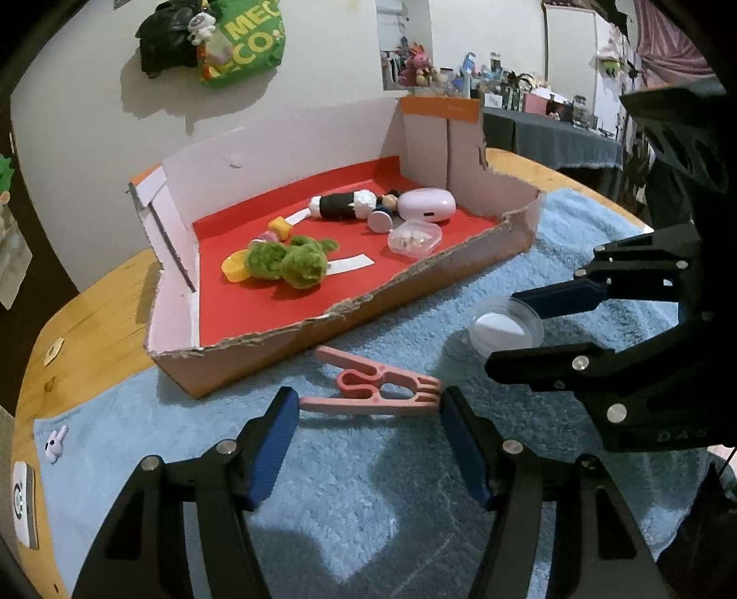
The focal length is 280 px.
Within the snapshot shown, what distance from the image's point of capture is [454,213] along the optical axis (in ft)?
0.734

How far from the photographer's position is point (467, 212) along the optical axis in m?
0.245

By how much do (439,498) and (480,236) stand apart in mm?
128

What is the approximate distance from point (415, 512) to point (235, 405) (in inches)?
4.19

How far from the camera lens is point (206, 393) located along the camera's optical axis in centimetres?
14.1

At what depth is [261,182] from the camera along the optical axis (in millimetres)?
261

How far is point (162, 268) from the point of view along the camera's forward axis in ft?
0.527

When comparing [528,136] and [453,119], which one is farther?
[528,136]

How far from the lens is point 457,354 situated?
148 millimetres

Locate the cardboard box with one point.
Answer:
(285,343)

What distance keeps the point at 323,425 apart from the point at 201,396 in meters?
0.077

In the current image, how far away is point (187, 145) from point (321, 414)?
1229 mm

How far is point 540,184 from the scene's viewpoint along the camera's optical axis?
333mm

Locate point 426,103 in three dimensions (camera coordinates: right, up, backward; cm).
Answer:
(6.0, 22.5, -22.7)

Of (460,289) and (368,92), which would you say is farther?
(368,92)

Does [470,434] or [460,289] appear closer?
[470,434]

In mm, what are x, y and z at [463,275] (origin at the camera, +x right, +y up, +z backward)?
(63, 30, -181)

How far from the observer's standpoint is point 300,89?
2.810 feet

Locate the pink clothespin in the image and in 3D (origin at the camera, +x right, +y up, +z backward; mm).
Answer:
(372,385), at (2, -28, -120)
